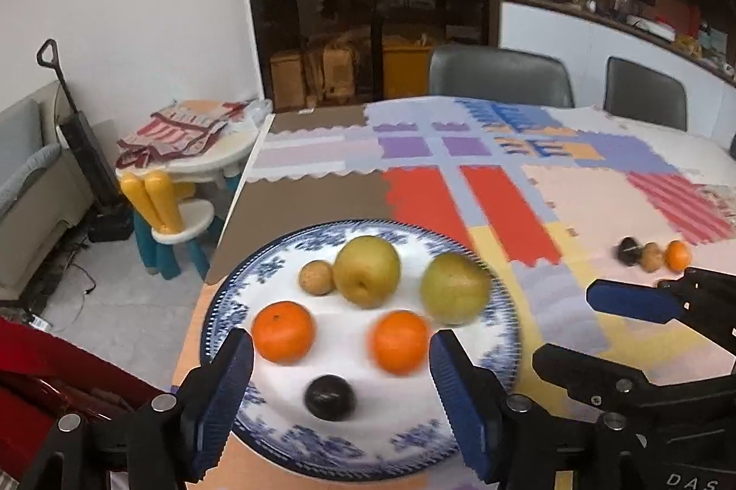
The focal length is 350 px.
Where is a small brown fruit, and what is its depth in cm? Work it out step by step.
Position in the image: (316, 277)
Endpoints: (313, 261), (318, 296)
Apparent size = √((318 - 313)² + (296 - 261)²) = 35 px
Physical size ≈ 2.6 cm
Depth = focal length · physical size / apparent size = 350 · 2.6 / 35 = 26.0 cm
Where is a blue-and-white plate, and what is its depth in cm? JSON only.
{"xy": [254, 281], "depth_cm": 26.4}
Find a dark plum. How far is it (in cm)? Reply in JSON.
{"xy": [328, 398], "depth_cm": 17.3}
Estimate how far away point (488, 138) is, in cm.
46.7
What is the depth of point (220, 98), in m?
1.44
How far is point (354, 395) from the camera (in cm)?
18.2
